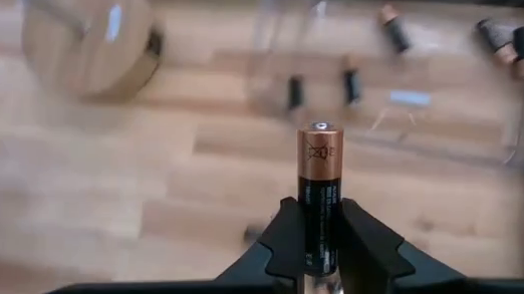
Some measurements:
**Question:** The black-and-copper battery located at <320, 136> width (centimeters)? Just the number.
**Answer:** 1.3

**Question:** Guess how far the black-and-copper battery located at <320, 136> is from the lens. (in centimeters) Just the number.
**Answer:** 9.2

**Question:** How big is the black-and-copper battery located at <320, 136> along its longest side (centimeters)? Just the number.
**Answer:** 4.6

